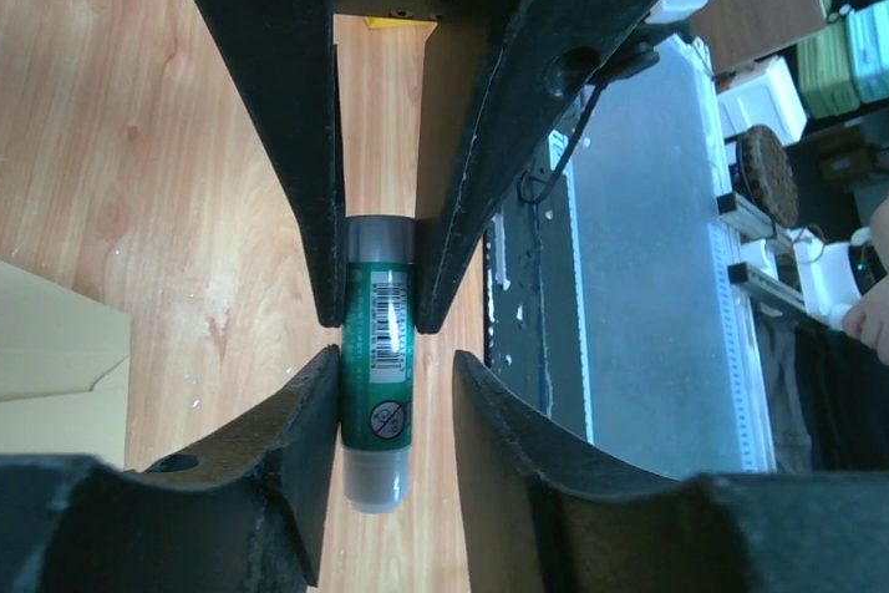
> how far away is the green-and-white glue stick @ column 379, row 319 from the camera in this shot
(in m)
0.134m
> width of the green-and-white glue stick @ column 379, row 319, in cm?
1.8cm
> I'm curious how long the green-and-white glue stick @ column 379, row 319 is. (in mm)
75mm
